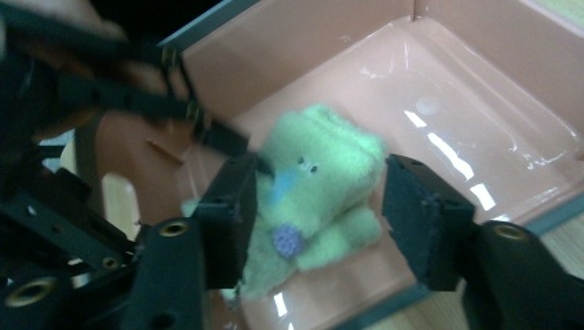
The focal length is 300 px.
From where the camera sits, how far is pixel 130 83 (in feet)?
0.388

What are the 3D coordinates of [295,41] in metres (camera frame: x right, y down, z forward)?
(0.003, -0.092, 0.224)

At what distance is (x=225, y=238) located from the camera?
2.86 inches

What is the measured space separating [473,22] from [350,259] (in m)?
0.176

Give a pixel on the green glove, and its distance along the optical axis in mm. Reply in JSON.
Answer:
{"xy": [320, 186], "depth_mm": 157}

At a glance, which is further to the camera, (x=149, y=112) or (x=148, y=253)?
(x=149, y=112)

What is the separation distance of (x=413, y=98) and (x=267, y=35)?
113 millimetres

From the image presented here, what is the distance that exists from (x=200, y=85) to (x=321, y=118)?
0.101 m

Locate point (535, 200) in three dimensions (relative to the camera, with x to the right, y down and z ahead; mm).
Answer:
(135, 20, 165)

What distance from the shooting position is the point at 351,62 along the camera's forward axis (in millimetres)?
242

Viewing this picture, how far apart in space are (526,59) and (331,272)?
17.3cm

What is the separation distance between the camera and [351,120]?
0.222 metres

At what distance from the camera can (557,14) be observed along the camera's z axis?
15.1 cm

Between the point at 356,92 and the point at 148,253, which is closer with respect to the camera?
the point at 148,253

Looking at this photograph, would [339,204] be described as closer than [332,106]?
Yes

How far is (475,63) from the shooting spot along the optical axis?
207mm

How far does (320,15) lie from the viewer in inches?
8.51

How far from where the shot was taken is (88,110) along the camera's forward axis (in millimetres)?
112
